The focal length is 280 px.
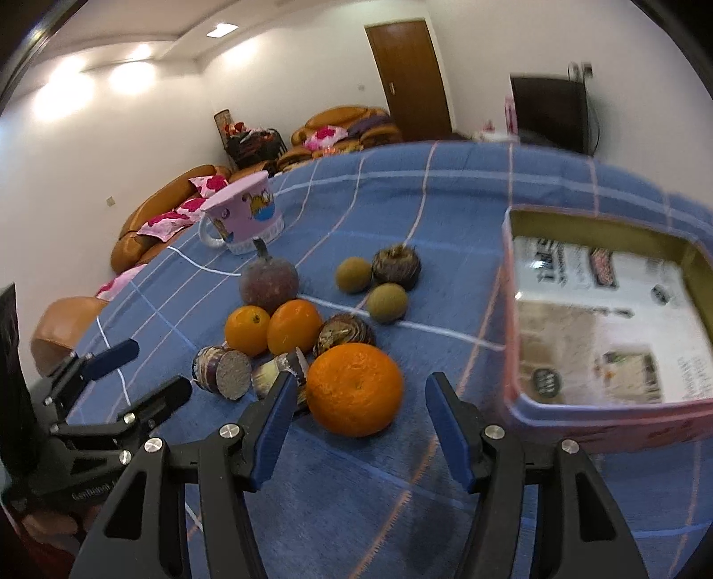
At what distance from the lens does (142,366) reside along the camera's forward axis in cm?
21.4

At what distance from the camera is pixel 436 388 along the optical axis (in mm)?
97

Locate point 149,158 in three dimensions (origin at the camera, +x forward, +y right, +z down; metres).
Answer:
(2.257, -2.601, -1.838)

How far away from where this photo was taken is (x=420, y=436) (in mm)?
122

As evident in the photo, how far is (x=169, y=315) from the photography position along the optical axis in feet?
0.89

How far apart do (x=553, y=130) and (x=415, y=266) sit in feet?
5.47

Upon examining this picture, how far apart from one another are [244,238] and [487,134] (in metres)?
2.10

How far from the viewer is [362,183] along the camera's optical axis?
12.16 inches

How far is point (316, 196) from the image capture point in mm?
354

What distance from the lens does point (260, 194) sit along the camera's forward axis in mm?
302

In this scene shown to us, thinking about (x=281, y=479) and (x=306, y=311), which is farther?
(x=306, y=311)

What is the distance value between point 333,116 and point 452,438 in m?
4.01

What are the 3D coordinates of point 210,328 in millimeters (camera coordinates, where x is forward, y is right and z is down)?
(224, -136, 20)

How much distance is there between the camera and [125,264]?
1608mm

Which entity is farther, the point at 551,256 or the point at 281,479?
the point at 551,256

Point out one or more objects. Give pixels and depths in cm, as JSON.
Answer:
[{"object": "open pink tin", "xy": [512, 338], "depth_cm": 9.8}]

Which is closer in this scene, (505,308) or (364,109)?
(505,308)

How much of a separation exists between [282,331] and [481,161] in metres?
0.25
